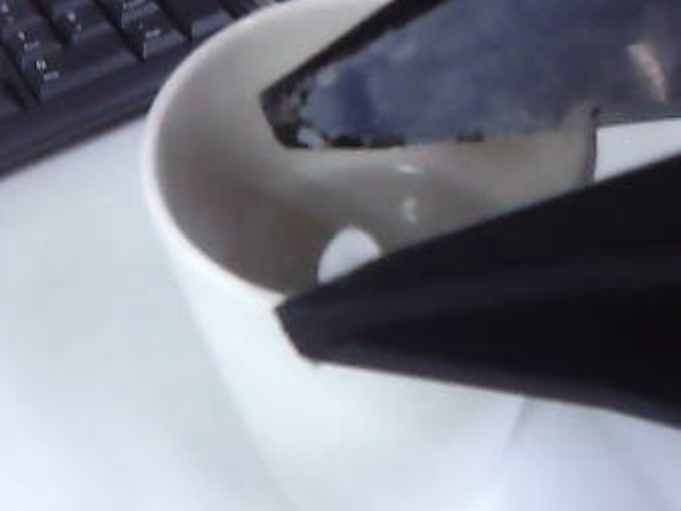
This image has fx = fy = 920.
[request] How far is the spot at pixel (465,422) from where the picture was taken? (Unit: inches) Answer in a sentence.
[reply] Its depth is about 7.2in.
[request] What depth does the camera see the spot at pixel (242,457) at? (Unit: inches) Tell me briefly.
[reply] 10.4in.
[request] how far away is the spot at pixel (225,132) from the camera in this shot
(Unit: inches) Tell me briefly.
[reply] 7.6in from the camera.
